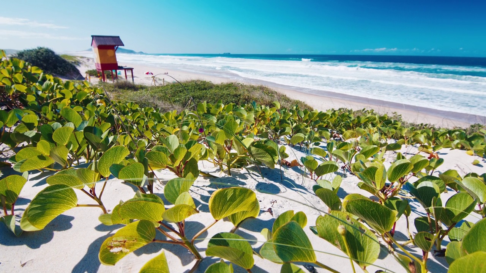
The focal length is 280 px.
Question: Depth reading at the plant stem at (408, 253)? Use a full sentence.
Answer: Relative to the camera, the plant stem at (408, 253) sits at a depth of 358 mm.

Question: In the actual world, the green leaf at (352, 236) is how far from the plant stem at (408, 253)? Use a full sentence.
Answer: Measured in 3D, the distance from the green leaf at (352, 236) to the plant stem at (408, 253) is 72 mm.

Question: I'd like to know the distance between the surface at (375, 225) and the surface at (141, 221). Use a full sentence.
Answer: As the crow flies, the surface at (375, 225) to the surface at (141, 221) is 302 mm.

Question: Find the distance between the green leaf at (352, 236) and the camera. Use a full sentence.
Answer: The distance from the camera to the green leaf at (352, 236) is 359 mm.

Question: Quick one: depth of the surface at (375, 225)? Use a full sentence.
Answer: In camera coordinates, the surface at (375, 225) has a depth of 371 mm.

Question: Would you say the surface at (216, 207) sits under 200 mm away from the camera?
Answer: No.

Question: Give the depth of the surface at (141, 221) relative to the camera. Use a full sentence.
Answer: The distance between the lens and the surface at (141, 221) is 363 mm.

